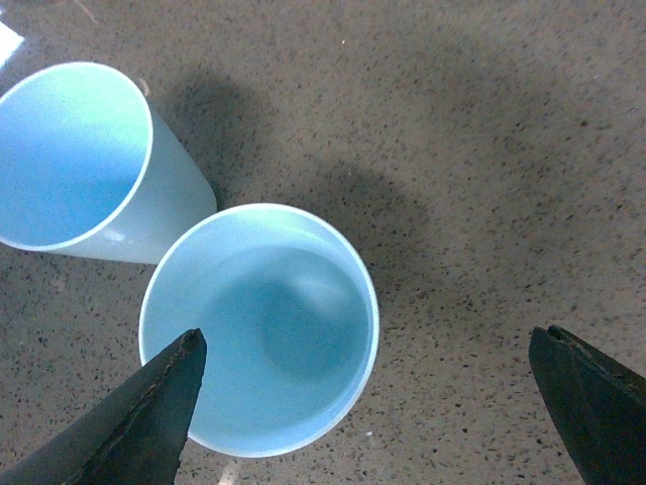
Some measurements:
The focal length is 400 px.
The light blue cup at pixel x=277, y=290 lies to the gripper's left.
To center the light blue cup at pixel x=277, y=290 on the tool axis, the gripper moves 3.2 cm to the left and 5.3 cm down.
